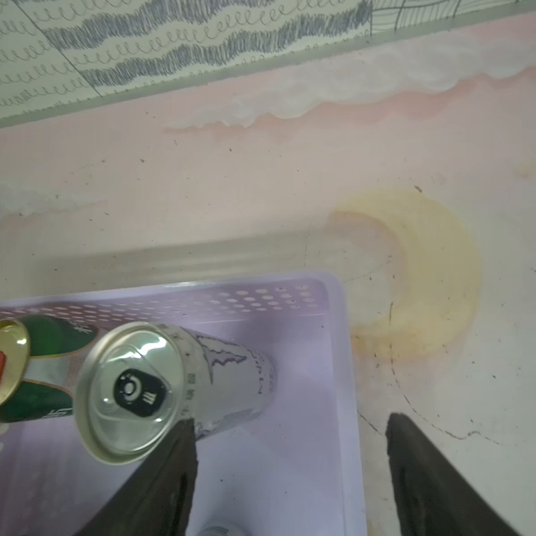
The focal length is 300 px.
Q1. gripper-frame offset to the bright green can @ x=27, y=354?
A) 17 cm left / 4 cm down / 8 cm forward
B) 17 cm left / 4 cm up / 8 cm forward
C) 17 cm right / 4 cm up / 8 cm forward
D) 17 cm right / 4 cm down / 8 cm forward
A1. A

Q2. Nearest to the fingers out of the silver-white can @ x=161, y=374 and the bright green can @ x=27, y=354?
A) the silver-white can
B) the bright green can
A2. A

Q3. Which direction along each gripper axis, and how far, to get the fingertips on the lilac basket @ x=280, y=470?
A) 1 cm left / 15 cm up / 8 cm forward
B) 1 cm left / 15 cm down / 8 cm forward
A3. B

